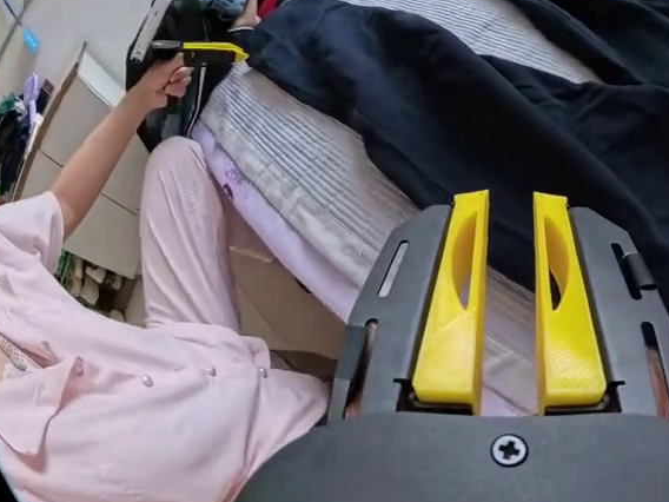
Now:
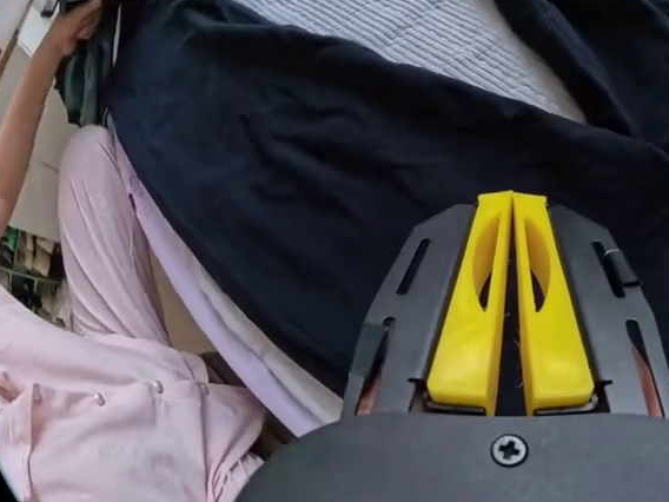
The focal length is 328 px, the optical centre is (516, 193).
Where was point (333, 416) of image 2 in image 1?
hidden
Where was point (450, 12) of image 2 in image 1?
[499, 31]
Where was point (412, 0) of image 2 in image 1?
[469, 26]
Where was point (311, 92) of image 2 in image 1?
[404, 88]
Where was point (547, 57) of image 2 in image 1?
[576, 52]
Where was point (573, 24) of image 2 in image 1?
[591, 28]
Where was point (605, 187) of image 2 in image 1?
[633, 123]
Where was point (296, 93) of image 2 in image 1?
[391, 90]
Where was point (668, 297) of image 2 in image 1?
out of view
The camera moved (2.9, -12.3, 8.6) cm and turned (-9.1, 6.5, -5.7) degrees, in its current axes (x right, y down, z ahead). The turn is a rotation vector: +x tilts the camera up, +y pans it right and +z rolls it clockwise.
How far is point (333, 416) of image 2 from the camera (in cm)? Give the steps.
In image 1: hidden, so can't triangulate
Estimated depth ~ 23.5 cm
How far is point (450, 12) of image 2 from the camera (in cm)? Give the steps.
In image 1: (499, 31)
Lens distortion: too large to triangulate
Estimated depth ~ 35.8 cm
